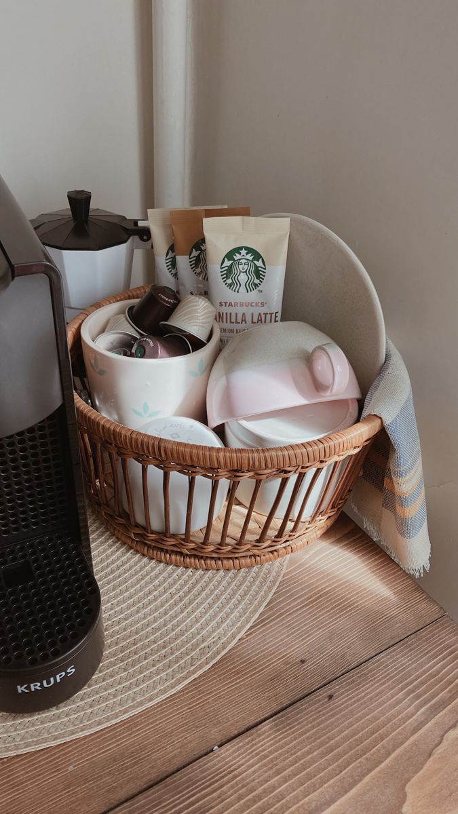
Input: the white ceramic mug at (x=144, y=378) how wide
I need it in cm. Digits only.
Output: 10.3
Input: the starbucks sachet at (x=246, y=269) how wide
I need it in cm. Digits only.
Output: 7.0
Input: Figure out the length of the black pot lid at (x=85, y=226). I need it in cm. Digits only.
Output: 11.4
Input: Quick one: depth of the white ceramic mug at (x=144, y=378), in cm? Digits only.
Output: 67.1
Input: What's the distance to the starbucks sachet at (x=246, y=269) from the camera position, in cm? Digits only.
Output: 75.8
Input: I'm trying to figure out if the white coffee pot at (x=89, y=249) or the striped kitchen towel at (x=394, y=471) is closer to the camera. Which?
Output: striped kitchen towel
